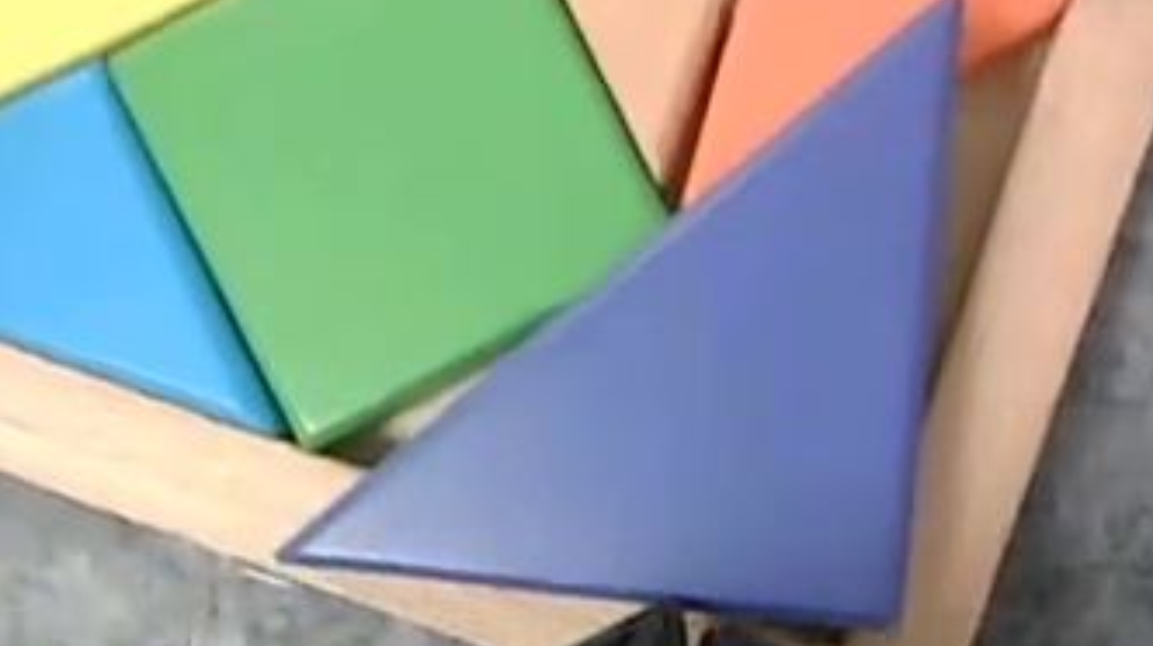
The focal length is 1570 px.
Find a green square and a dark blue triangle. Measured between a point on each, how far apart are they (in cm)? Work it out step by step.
Green square: at (383, 130), depth ~ 13.0 cm
Dark blue triangle: at (699, 442), depth ~ 12.0 cm
Difference in the image plane ~ 3.7 cm
Depth difference = 13.0 - 12.0 = 1.0 cm
Total distance = sqrt(difference in the image plane**2 + depth difference**2) = sqrt(3.7**2 + 1.0**2) = 3.8 cm
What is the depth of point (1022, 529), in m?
0.135
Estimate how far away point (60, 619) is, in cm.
14.3
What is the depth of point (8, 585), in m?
0.143
